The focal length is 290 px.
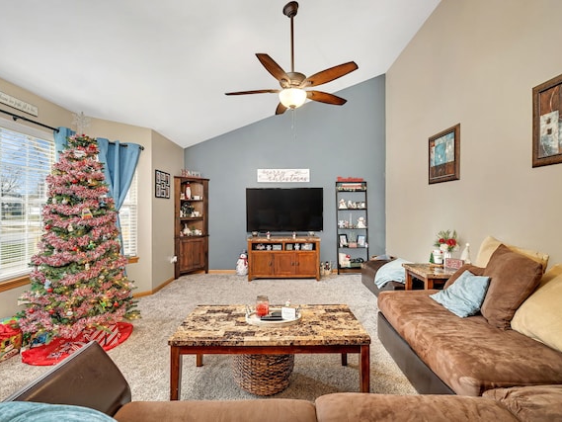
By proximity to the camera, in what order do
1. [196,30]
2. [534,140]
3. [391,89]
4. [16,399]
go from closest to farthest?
[16,399] → [534,140] → [196,30] → [391,89]

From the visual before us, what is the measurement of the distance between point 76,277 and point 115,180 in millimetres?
1750

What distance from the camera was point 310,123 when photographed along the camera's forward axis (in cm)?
574

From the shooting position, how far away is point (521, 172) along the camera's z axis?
7.76 ft

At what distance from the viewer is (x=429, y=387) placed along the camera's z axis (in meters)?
1.68

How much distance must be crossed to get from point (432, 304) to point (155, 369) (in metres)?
2.26

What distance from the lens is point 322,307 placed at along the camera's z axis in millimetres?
2335

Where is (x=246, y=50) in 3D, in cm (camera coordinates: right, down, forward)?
(-39, -182, 330)

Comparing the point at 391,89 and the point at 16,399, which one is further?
the point at 391,89

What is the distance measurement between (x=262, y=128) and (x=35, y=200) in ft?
12.3

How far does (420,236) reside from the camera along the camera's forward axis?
411 cm

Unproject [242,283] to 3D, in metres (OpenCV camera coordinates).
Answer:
(-0.66, 1.25, 5.04)

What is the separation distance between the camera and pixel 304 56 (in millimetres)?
3929

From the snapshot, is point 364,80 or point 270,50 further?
point 364,80

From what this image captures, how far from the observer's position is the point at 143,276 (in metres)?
4.36

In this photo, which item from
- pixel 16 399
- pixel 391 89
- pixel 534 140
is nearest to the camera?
pixel 16 399

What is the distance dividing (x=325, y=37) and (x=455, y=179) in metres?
2.33

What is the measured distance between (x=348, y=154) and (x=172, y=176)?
3.36 metres

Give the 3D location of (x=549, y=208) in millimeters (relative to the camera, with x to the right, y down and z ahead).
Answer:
(2019, -22, 2103)

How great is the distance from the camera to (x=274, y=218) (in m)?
5.63

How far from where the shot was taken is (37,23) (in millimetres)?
2219

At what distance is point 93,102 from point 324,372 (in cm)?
382

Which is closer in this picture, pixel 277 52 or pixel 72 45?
pixel 72 45
